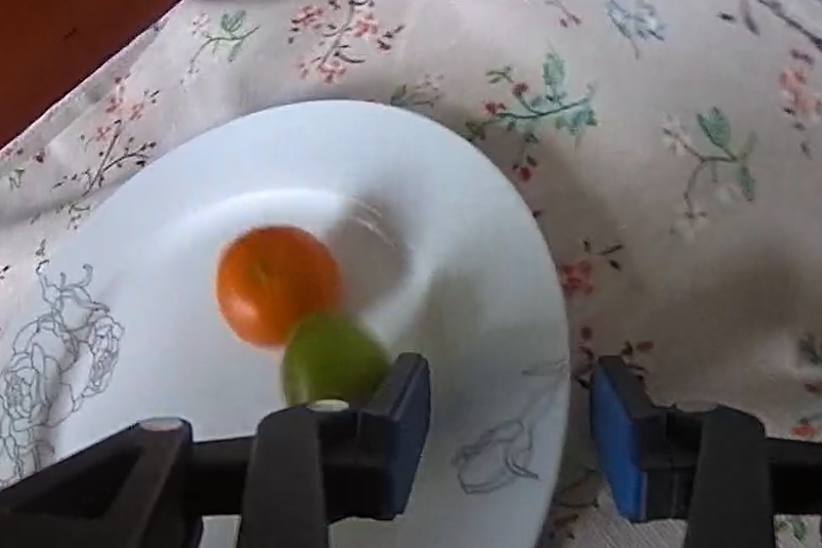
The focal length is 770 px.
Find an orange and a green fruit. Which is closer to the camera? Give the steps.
Orange: pixel (276, 275), depth ≈ 18.6 cm
Green fruit: pixel (334, 363), depth ≈ 14.7 cm
Comparison: 14.7 < 18.6
Closer: green fruit
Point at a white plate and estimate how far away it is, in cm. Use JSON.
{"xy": [441, 251], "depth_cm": 20.1}
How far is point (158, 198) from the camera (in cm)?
24.8
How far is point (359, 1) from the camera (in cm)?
29.0
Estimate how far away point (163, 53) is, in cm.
30.8
